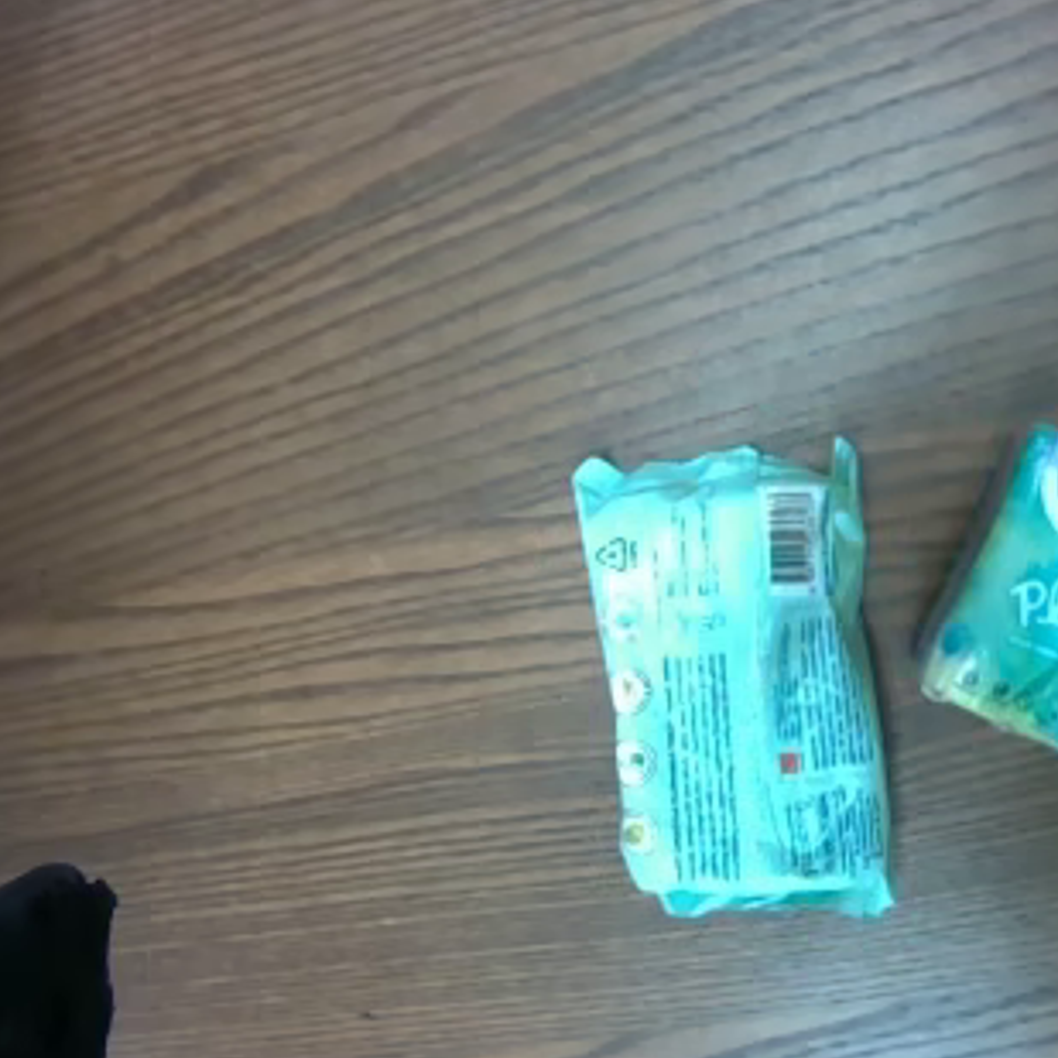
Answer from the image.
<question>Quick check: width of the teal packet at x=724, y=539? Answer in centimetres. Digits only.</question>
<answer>6.9</answer>
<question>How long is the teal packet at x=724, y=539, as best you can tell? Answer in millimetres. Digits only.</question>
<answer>121</answer>
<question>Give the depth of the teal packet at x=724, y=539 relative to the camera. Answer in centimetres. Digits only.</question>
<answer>29.3</answer>
